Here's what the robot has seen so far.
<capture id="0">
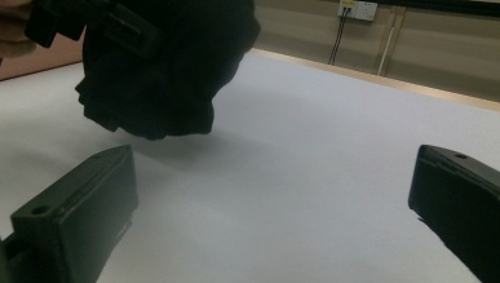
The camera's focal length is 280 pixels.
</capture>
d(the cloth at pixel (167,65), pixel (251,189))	11.1 cm
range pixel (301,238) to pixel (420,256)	7.4 cm
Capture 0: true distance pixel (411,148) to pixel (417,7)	88.8 cm
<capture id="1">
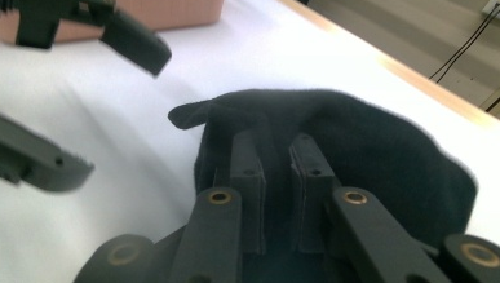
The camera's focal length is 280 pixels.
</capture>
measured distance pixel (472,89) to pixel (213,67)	135.8 cm
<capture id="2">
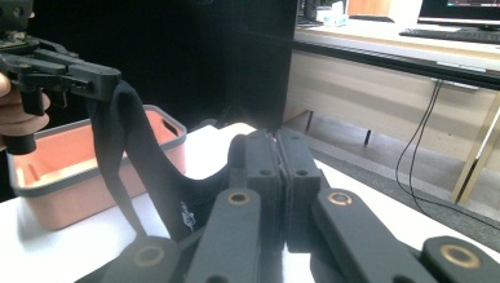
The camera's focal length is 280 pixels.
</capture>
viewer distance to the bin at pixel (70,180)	39.4 cm
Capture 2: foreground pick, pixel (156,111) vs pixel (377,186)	pixel (156,111)
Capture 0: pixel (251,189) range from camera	21.9 cm
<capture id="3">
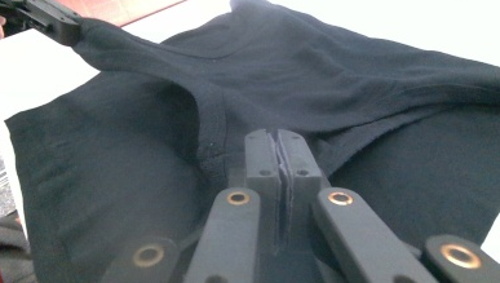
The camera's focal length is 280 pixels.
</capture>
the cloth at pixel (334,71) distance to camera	26.0 cm
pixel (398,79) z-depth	23.4 cm
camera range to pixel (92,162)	24.1 cm
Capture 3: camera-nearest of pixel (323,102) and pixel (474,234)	pixel (474,234)
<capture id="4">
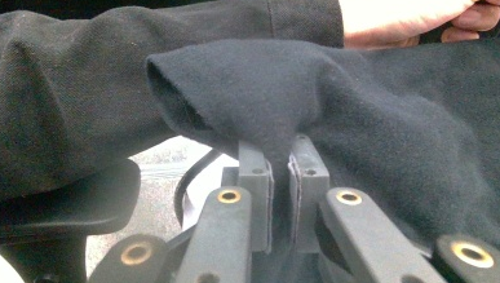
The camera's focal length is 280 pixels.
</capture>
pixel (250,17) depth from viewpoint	18.1 cm
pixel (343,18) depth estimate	17.8 cm
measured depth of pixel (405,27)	17.9 cm
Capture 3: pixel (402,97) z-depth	22.7 cm
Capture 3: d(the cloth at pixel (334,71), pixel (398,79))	5.5 cm
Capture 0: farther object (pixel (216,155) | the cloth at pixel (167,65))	pixel (216,155)
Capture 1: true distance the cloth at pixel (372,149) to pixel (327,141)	1.7 cm
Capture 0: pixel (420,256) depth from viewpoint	17.8 cm
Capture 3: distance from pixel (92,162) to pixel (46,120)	9.3 cm
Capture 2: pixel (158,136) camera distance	61.7 cm
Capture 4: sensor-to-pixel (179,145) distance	146.3 cm
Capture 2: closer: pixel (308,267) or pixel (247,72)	pixel (308,267)
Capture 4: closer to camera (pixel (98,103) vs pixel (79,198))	pixel (98,103)
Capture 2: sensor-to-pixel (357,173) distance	161.7 cm
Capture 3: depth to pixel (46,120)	28.4 cm
